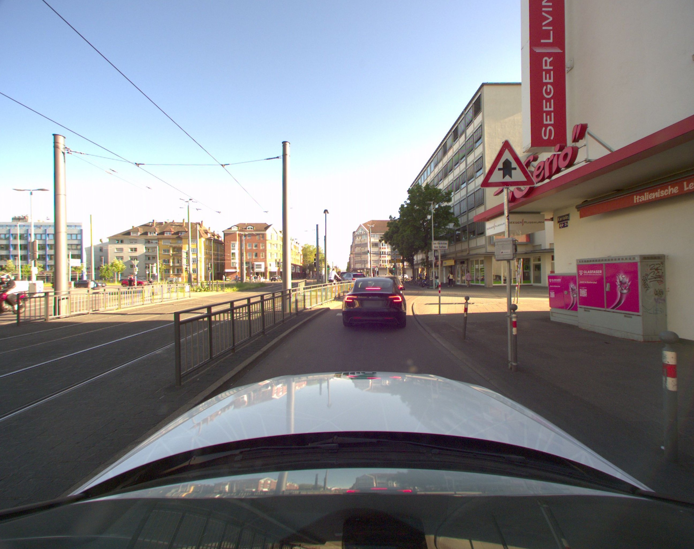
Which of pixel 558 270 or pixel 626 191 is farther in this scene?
pixel 558 270

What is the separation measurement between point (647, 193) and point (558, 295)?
10.2 ft

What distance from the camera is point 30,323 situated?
799 centimetres

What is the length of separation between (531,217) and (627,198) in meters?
2.60

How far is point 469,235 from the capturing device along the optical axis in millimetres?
28974

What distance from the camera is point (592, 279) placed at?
6.17 m

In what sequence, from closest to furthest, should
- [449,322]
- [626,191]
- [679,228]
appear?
1. [679,228]
2. [626,191]
3. [449,322]

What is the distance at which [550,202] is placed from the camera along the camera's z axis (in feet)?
23.4

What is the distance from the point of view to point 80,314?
32.9ft

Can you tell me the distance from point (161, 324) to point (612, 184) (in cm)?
1202

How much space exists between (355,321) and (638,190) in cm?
670

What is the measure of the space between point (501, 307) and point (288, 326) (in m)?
8.84

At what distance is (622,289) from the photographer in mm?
5521

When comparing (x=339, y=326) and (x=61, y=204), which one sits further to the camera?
(x=61, y=204)

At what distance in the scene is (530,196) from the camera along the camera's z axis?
6.63m

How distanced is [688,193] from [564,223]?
2746 mm

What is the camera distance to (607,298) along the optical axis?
5.83 metres

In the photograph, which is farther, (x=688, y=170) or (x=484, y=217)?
(x=484, y=217)

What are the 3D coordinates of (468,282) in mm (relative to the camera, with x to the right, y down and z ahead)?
(12103, 1011, 26856)

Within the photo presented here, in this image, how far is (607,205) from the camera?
5.93 m

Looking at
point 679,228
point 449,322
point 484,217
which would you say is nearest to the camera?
point 679,228

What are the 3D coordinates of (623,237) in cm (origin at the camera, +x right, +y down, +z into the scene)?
(625, -79, 597)

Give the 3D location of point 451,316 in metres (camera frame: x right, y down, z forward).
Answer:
(3.39, 1.47, 8.87)
